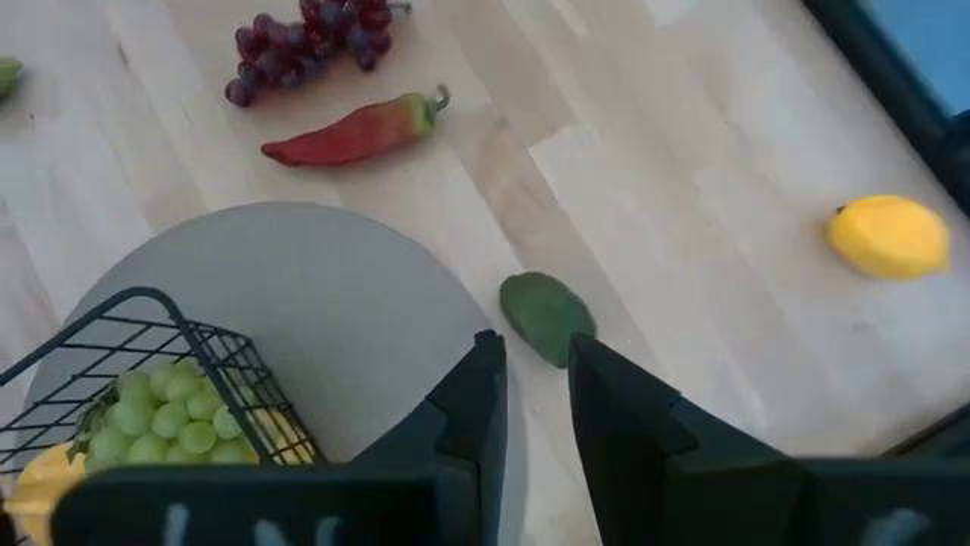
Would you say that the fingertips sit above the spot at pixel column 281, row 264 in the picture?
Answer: no
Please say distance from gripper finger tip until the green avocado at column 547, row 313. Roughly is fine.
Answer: roughly 205 mm
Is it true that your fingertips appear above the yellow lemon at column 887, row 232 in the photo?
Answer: no
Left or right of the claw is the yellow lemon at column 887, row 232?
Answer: right
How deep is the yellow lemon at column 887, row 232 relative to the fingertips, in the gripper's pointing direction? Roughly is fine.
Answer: roughly 205 mm
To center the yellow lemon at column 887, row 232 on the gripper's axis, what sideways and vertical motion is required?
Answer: right: 251 mm, then down: 31 mm
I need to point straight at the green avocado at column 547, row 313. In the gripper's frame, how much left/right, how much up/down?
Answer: right: 31 mm, then down: 79 mm
